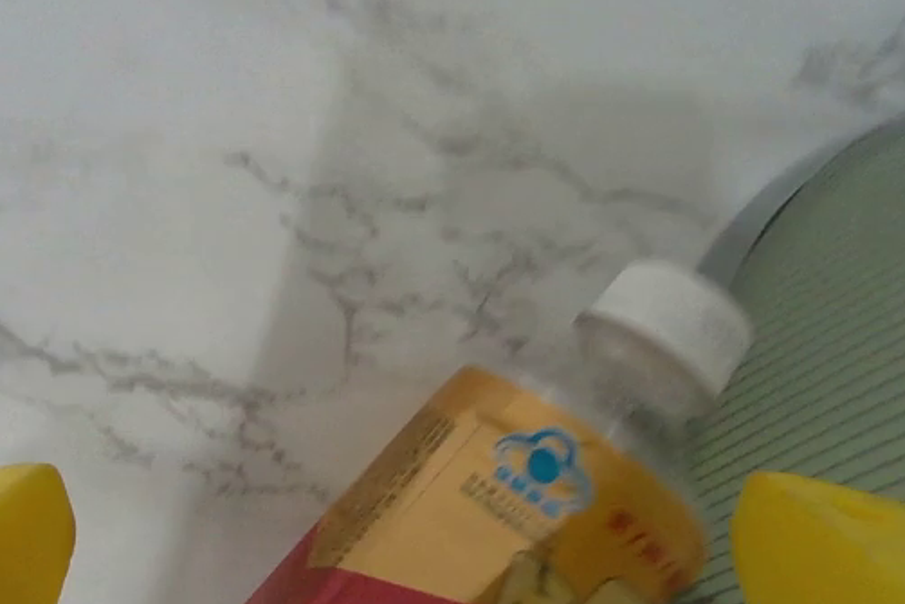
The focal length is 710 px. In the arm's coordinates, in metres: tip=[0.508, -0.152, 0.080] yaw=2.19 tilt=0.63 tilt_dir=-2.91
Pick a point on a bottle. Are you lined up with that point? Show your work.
Bottle: at (491, 577)
Where the gripper would land if it went straight down: (324, 435)
Offset right in the picture: about 0.017 m
Offset up in the picture: about -0.014 m
Picture right, in the arm's axes = (cos(yaw), sin(yaw)) = (cos(2.19), sin(2.19)) = (-0.580, 0.814)
Picture up, in the arm's axes = (-sin(yaw), cos(yaw)) = (-0.814, -0.580)
Move = offset right * picture right + offset up * picture up = 0.017 * (-0.580, 0.814) + (-0.014) * (-0.814, -0.580) = (0.002, 0.022) m
New position = tip + move = (0.508, -0.152) + (0.002, 0.022) = (0.510, -0.130) m
Distance to move = sqrt(0.002^2 + 0.022^2) = 0.022 m
Lined up (within 0.02 m)? 0.022 >= 0.02, so no
